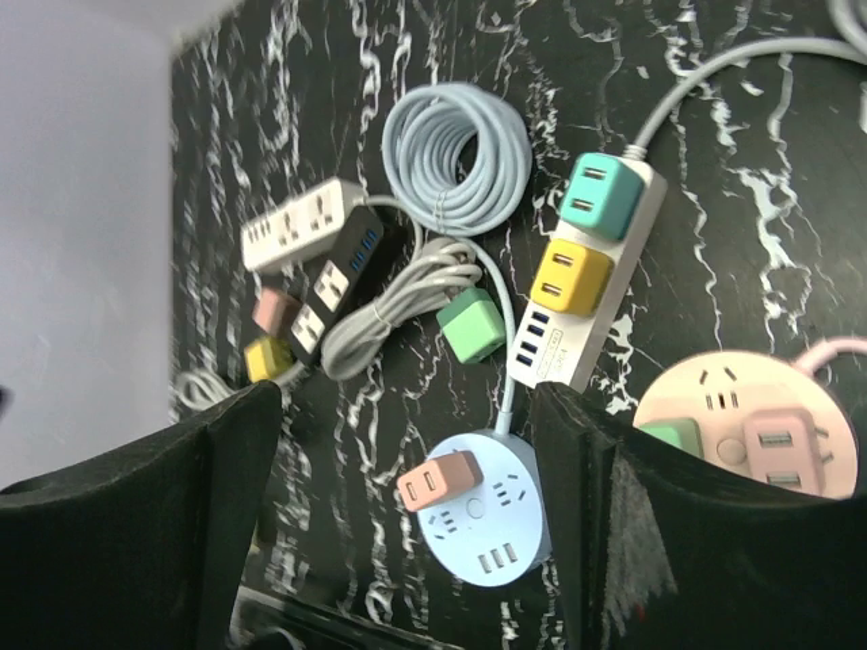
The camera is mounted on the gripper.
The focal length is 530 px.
Q: Because of the teal plug seen at (602, 188), which side of the frame is the risky lane, left or right?
A: right
Q: Suppose the yellow plug seen at (572, 278) moved straight down the image without any sideways drift. Would it end up in the right half of the frame?
A: yes
Q: If the gripper moved a little to the left in this view, would it get closer to the yellow plug seen at (572, 278)?
A: no
Q: To drag a selection box from the center of the white power strip to the center of the teal plug seen at (602, 188) in top-origin pixel coordinates, would the y displacement be positive or negative?
A: negative
Q: If the gripper moved a little to the left in this view, would it get closer to the teal plug seen at (602, 188)?
A: no
